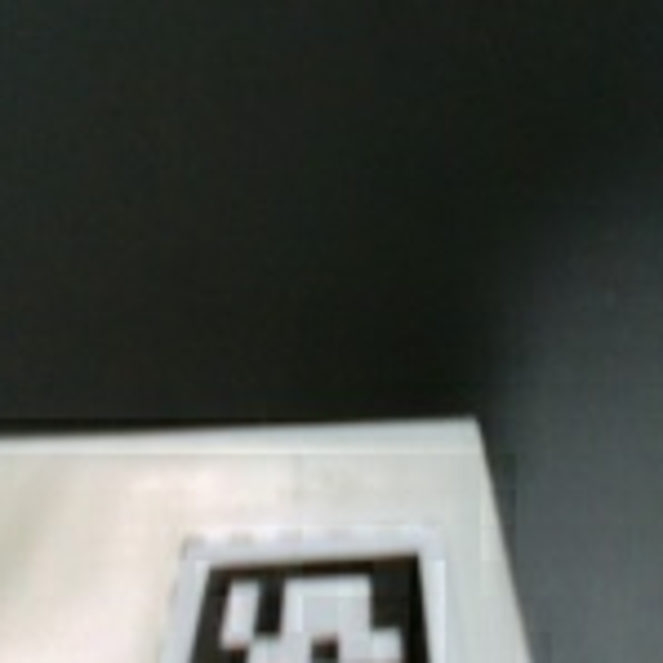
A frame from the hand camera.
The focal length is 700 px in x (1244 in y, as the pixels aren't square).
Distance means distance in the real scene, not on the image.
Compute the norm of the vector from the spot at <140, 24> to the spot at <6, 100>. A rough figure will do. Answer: 0.02 meters.
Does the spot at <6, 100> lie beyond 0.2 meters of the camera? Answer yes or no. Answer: No.
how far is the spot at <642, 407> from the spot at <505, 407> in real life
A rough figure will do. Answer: 0.02 meters.
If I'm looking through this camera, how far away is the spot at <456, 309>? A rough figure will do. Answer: 0.10 meters.
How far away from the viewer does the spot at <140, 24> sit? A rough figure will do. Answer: 0.09 meters.
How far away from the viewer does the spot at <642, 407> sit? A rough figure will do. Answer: 0.10 meters.
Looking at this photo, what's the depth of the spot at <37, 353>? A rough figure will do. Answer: 0.10 meters.
